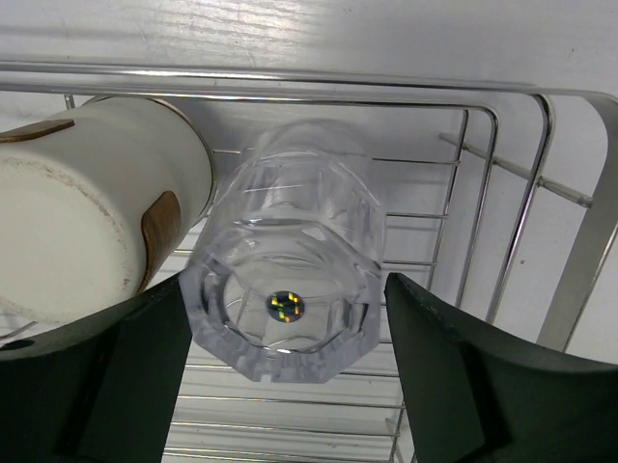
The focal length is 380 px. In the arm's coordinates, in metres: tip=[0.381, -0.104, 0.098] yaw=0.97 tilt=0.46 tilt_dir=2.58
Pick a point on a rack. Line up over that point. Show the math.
Rack: pixel (68, 79)
Where the gripper would land: (292, 278)
Error right in the picture: about -0.128 m
Error up in the picture: about 0.070 m
Picture right, in the arm's axes = (cos(yaw), sin(yaw)) = (cos(0.97), sin(0.97)) = (0.565, 0.825)
Picture up, in the arm's axes = (-sin(yaw), cos(yaw)) = (-0.825, 0.565)
Move = error right * picture right + error up * picture up = -0.128 * (0.565, 0.825) + 0.070 * (-0.825, 0.565) = (-0.130, -0.066) m
New position = tip + move = (0.381, -0.104) + (-0.130, -0.066) = (0.251, -0.170) m
Length of the move = sqrt((-0.130)^2 + (-0.066)^2) = 0.146 m
Lined up before the move (within 0.02 m)? 0.146 >= 0.02, so no
